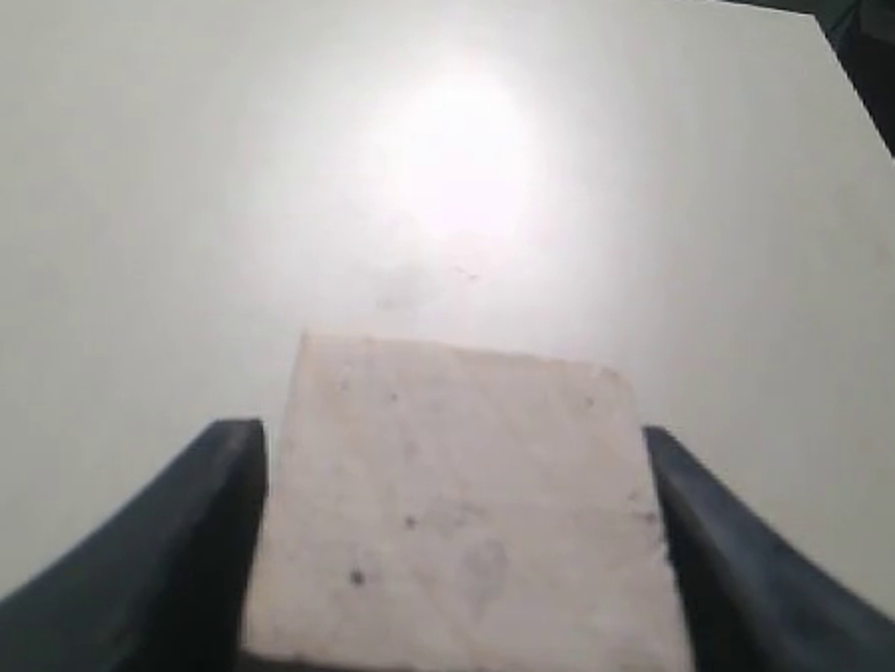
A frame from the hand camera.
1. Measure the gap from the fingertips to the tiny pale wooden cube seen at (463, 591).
The distance separating the tiny pale wooden cube seen at (463, 591) from the fingertips is 34 millimetres.
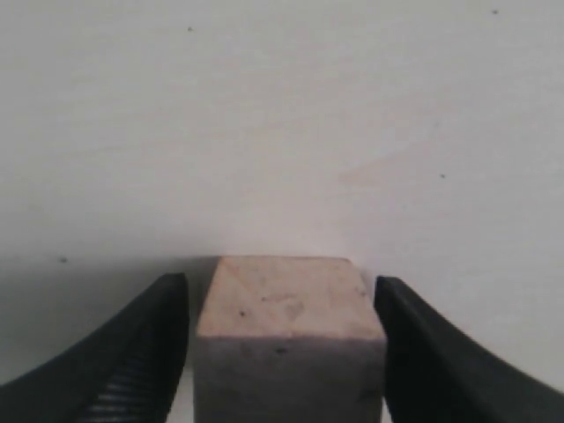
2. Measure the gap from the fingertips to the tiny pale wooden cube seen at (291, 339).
The distance separating the tiny pale wooden cube seen at (291, 339) from the fingertips is 32 millimetres.
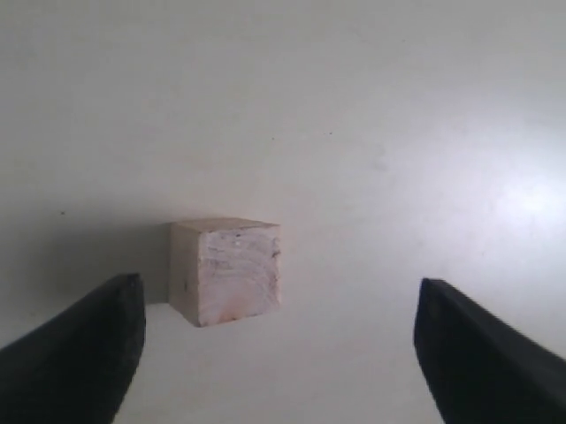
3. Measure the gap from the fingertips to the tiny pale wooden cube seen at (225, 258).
The distance separating the tiny pale wooden cube seen at (225, 258) from the fingertips is 68 millimetres.
